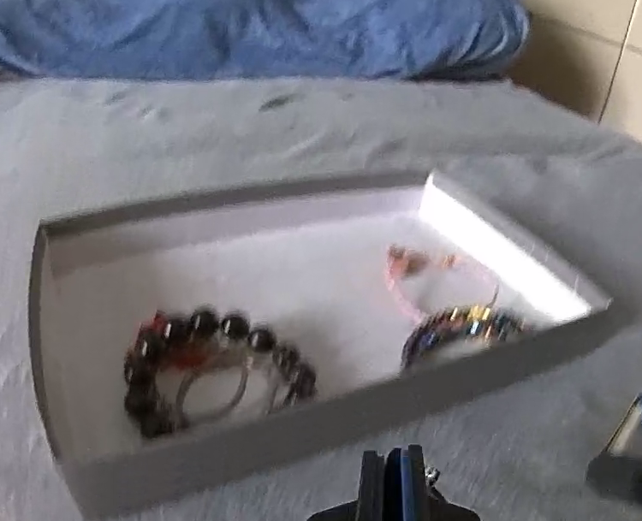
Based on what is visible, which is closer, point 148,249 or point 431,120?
point 148,249

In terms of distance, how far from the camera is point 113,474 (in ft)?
0.526

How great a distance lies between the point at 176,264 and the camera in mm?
323

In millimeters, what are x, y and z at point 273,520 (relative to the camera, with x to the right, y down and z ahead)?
(-20, 96, 180)

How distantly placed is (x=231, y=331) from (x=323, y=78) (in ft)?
2.691

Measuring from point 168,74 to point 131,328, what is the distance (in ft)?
2.515

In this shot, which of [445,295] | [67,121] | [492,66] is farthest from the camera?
[492,66]

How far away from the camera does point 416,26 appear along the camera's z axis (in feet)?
3.247

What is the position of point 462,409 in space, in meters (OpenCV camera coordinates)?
(0.067, 0.071, 0.238)

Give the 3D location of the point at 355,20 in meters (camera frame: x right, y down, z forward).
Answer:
(0.056, -0.494, 1.004)

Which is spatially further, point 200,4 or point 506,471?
point 200,4

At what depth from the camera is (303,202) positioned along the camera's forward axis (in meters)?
0.372

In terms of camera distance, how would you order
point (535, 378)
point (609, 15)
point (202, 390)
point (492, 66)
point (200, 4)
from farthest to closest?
point (609, 15) → point (492, 66) → point (200, 4) → point (535, 378) → point (202, 390)

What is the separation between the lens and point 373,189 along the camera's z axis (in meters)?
0.395

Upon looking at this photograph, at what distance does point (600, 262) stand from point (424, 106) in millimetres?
485

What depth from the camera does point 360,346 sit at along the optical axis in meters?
0.272

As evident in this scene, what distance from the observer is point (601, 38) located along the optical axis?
4.705ft

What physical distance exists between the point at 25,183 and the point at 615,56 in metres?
1.629

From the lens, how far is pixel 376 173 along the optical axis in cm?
39.0

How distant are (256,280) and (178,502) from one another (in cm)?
15.7

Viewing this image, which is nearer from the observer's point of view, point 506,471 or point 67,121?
point 506,471

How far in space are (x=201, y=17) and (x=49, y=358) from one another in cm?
86.1

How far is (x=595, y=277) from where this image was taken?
0.374 meters
